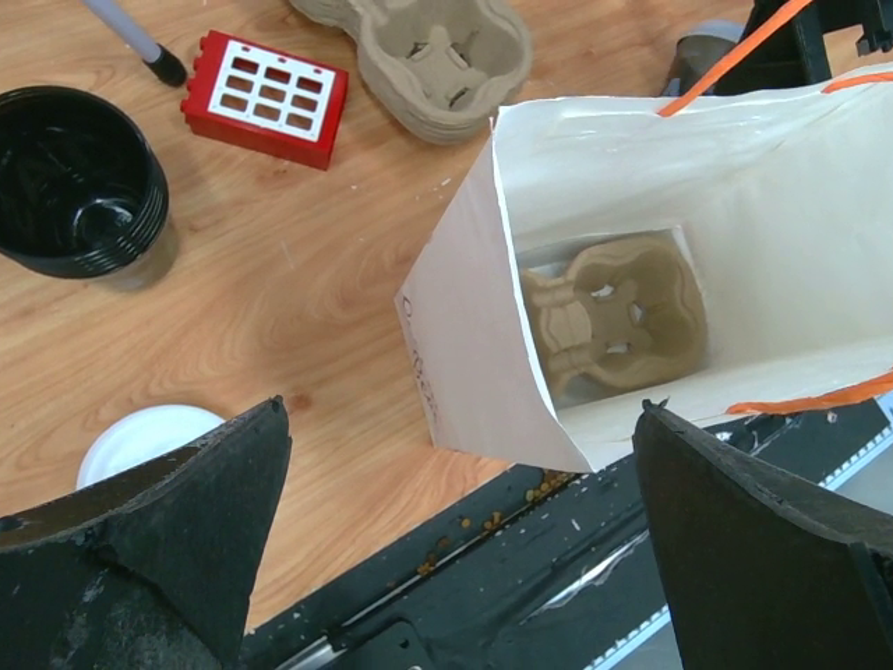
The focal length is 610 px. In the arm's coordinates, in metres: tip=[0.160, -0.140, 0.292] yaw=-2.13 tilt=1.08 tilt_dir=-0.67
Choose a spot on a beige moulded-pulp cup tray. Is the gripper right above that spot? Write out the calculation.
Beige moulded-pulp cup tray: at (445, 52)
Where the gripper would land: (374, 432)
Offset right in the image ≈ 0.037 m
Offset up in the image ≈ 0.276 m
Image right, in the arm's axes = (cos(yaw), sin(yaw)) = (cos(-2.13), sin(-2.13)) = (-0.531, -0.848)
Image up, in the arm's axes = (-sin(yaw), cos(yaw)) = (0.848, -0.531)
Move = offset right * image right + offset up * image up = 0.037 * (-0.531, -0.848) + 0.276 * (0.848, -0.531) = (0.214, -0.178) m
Goal = tip + move = (0.160, -0.140) + (0.214, -0.178) = (0.374, -0.318) m
Length of the move = sqrt(0.214^2 + (-0.178)^2) = 0.278 m
Lined up (within 0.02 m)? 0.278 >= 0.02, so no
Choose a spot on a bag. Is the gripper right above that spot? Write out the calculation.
Bag: at (844, 196)
Where the gripper would land: (374, 432)
Offset right in the image ≈ 0.214 m
Offset up in the image ≈ 0.118 m
Image right, in the arm's axes = (cos(yaw), sin(yaw)) = (cos(-2.13), sin(-2.13)) = (-0.531, -0.848)
Image up, in the arm's axes = (-sin(yaw), cos(yaw)) = (0.848, -0.531)
Move = offset right * image right + offset up * image up = 0.214 * (-0.531, -0.848) + 0.118 * (0.848, -0.531) = (-0.014, -0.244) m
Goal = tip + move = (0.160, -0.140) + (-0.014, -0.244) = (0.146, -0.384) m
Length of the move = sqrt((-0.014)^2 + (-0.244)^2) = 0.244 m
Lined up (within 0.02 m)? 0.244 >= 0.02, so no
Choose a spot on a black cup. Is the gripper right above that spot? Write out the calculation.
Black cup: at (55, 187)
Where the gripper would land: (374, 432)
Offset right in the image ≈ -0.193 m
Offset up in the image ≈ 0.133 m
Image right, in the arm's axes = (cos(yaw), sin(yaw)) = (cos(-2.13), sin(-2.13)) = (-0.531, -0.848)
Image up, in the arm's axes = (-sin(yaw), cos(yaw)) = (0.848, -0.531)
Move = offset right * image right + offset up * image up = -0.193 * (-0.531, -0.848) + 0.133 * (0.848, -0.531) = (0.215, 0.093) m
Goal = tip + move = (0.160, -0.140) + (0.215, 0.093) = (0.375, -0.047) m
Length of the move = sqrt(0.215^2 + 0.093^2) = 0.234 m
Lined up (within 0.02 m)? 0.234 >= 0.02, so no
